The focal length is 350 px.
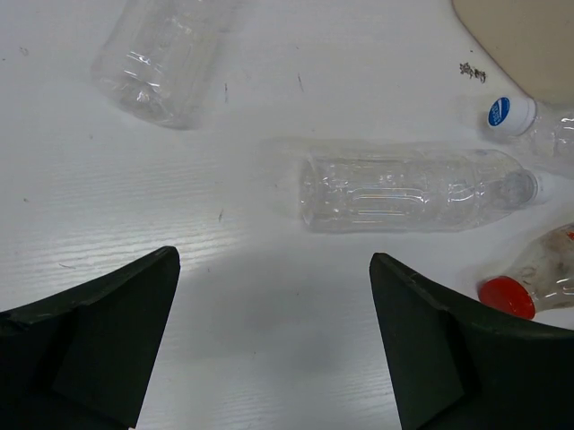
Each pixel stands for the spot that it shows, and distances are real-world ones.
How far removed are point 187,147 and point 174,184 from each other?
1.27 inches

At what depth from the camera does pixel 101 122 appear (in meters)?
0.270

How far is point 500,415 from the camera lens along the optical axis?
6.2 centimetres

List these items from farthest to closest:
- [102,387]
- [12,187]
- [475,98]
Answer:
[475,98] → [12,187] → [102,387]

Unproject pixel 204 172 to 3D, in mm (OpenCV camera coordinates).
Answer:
(-65, -36, 279)

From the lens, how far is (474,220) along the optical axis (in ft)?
1.038

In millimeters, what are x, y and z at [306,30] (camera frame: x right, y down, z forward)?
(17, -167, 311)

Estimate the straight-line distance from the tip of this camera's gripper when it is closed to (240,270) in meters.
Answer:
0.131

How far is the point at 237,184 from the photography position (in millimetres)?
282

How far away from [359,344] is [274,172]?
15.5cm

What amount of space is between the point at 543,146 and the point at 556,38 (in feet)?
0.320

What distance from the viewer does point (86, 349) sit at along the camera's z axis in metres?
0.084

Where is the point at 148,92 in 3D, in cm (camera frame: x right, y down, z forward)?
(-11.0, -10.0, 27.9)

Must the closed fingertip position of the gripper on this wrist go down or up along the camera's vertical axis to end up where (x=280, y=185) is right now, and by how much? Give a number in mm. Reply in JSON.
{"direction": "up", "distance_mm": 43}

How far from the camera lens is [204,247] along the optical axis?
272 millimetres

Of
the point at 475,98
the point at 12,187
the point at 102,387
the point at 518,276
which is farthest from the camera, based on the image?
the point at 475,98

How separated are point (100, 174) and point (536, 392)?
0.932 ft

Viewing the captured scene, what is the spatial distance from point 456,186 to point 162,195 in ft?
0.829

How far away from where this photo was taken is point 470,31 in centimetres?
34.0

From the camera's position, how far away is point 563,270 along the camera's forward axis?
0.285 meters

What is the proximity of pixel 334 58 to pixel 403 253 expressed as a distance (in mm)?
182

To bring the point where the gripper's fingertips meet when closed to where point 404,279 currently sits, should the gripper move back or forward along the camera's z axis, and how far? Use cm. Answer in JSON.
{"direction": "back", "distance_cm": 4.3}

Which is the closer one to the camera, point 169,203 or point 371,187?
point 169,203

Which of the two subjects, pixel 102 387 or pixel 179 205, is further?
pixel 179 205

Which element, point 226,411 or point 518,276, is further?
point 518,276

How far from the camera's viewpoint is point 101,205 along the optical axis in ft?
0.861

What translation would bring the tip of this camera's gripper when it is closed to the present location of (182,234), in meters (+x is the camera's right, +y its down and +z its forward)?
(-0.074, -0.004, 0.121)
